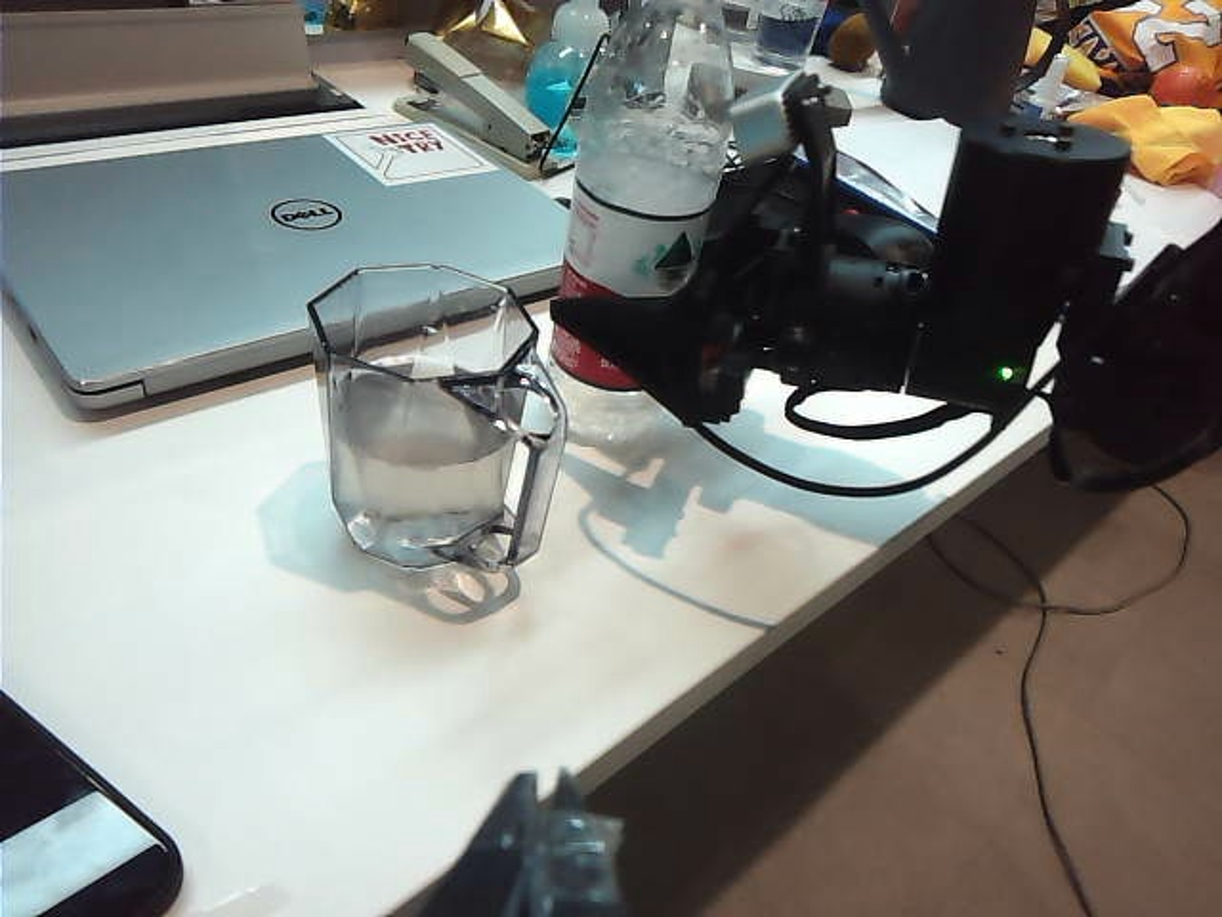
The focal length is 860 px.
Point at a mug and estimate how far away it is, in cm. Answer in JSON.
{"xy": [443, 411], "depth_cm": 29.9}
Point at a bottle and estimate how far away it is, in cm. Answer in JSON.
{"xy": [655, 125], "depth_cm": 33.5}
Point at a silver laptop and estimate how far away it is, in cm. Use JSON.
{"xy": [163, 272], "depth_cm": 45.4}
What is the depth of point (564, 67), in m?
0.683
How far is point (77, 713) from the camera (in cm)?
28.8
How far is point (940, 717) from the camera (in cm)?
127.9
